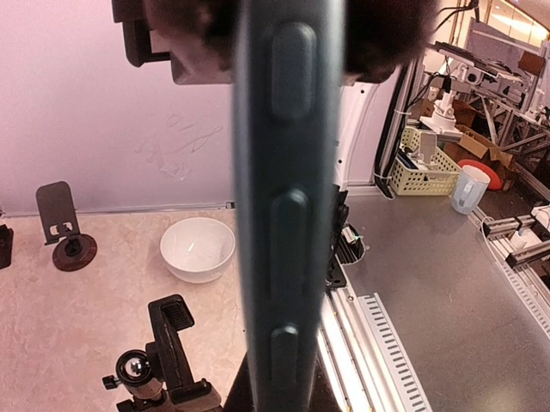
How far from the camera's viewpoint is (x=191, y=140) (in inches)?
23.98

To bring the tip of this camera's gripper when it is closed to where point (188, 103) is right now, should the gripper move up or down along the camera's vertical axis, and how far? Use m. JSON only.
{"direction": "up", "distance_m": 0.254}

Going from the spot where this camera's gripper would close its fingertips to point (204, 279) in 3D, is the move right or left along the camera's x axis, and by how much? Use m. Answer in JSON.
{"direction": "left", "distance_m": 0.108}

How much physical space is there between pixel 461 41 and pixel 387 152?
384.0cm

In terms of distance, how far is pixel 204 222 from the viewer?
0.496 m

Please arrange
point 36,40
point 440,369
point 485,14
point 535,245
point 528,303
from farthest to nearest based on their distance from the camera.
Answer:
point 485,14, point 535,245, point 528,303, point 36,40, point 440,369

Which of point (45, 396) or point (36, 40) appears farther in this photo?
point (36, 40)

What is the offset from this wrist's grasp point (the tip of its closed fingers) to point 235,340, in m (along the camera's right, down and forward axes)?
(-0.057, 0.137, 0.302)

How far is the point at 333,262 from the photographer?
52.4 centimetres

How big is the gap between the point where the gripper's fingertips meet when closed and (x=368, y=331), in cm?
38.1

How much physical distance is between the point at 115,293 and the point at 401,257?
520 millimetres

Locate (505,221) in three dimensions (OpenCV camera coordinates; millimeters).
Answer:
(620, 41, 655)

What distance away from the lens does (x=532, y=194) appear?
2.381m

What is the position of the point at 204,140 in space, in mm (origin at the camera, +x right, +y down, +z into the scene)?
(-150, -139, 615)

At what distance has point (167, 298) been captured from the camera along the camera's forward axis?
18.5cm

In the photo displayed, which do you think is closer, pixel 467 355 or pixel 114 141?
pixel 467 355

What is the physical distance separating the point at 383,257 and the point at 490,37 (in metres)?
3.910

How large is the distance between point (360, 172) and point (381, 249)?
0.248m

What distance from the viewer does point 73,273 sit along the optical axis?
0.440 meters

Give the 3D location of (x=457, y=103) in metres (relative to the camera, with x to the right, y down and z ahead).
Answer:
(2.213, -1.257, 3.097)

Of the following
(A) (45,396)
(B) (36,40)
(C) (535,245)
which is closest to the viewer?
(A) (45,396)

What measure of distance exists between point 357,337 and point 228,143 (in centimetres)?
45.6

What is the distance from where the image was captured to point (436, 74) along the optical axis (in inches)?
23.38

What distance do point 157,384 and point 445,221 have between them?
71.0cm

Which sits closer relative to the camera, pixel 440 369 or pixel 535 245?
pixel 440 369

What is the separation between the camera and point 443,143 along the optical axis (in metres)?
1.158

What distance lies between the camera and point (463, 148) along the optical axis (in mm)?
2549
